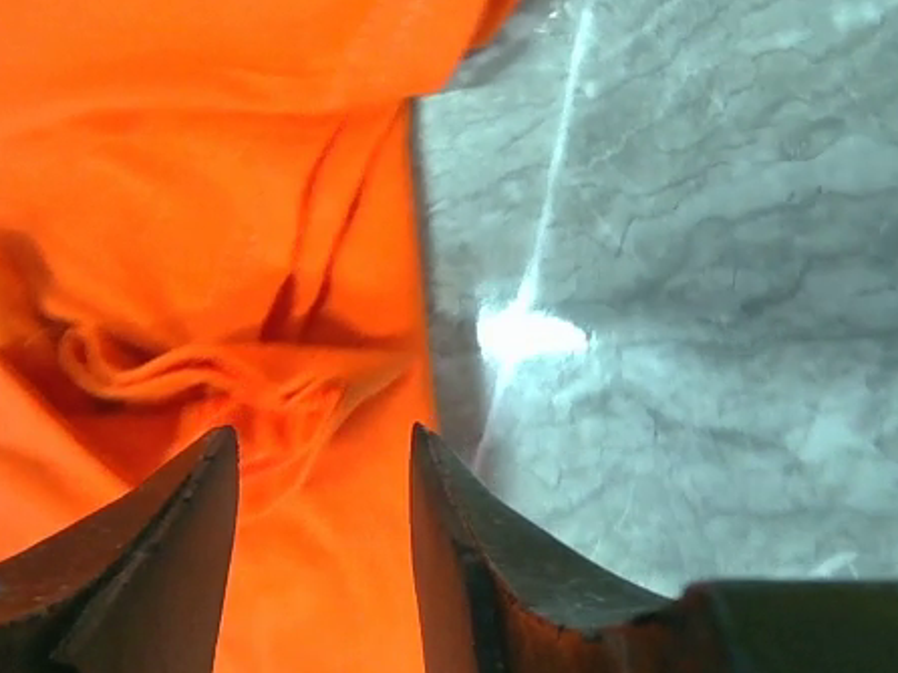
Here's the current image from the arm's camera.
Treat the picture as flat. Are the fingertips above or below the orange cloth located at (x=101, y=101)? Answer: Below
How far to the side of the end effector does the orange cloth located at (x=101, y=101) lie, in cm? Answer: Left 5.5 cm
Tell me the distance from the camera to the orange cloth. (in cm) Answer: Approx. 19.1 cm
